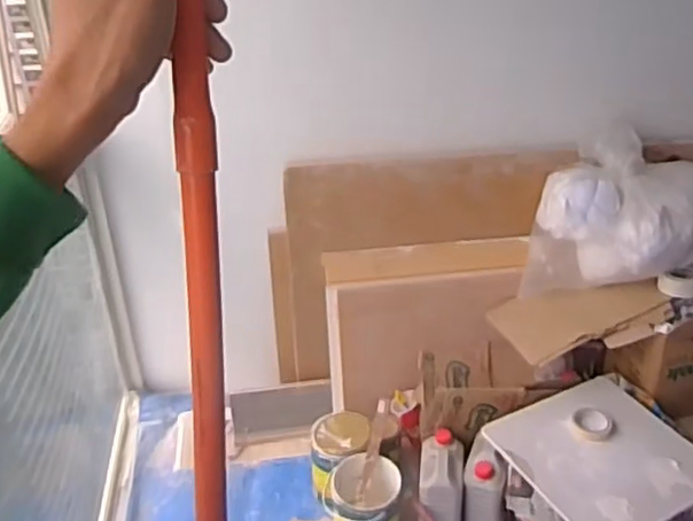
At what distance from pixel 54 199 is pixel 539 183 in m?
1.75

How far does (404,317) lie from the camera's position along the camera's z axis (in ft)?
6.92

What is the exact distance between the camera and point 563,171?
1.94 metres

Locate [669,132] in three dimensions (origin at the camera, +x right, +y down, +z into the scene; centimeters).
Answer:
(93.1, -36.9, 204.2)

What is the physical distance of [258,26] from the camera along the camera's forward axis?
1.80 m

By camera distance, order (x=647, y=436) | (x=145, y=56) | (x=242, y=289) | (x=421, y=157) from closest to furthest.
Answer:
(x=145, y=56), (x=647, y=436), (x=421, y=157), (x=242, y=289)

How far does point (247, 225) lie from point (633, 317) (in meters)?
1.08

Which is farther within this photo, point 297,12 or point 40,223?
point 297,12

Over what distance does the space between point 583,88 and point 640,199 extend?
33.9cm

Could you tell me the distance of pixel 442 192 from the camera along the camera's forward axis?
6.512 ft

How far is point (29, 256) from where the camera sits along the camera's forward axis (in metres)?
0.39

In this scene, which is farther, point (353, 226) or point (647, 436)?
point (353, 226)

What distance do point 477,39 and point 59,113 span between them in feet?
5.50

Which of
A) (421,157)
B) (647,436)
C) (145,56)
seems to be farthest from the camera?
(421,157)

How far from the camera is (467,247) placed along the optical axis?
203.9cm

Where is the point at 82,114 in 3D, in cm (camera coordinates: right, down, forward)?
(-12.7, -7.1, 36.0)

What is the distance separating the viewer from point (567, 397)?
6.115 ft

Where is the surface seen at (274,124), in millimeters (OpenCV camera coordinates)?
(-185, -355, 1911)

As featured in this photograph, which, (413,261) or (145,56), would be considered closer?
(145,56)

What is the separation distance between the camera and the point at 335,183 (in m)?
1.99

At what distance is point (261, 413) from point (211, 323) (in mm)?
1912

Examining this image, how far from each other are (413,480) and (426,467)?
240 millimetres

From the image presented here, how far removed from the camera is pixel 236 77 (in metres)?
1.85
